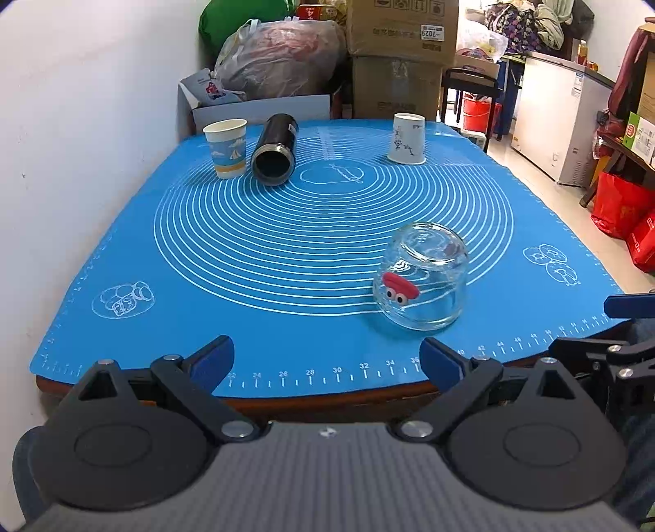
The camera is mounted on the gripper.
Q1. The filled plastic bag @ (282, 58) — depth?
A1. Approximately 26.0 in.

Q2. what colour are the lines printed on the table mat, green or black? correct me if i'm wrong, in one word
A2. white

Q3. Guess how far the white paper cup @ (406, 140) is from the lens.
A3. Somewhere near 18.3 in.

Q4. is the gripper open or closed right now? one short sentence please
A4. the gripper is open, with its fingers spread apart.

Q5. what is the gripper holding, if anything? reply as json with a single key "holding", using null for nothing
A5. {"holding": null}

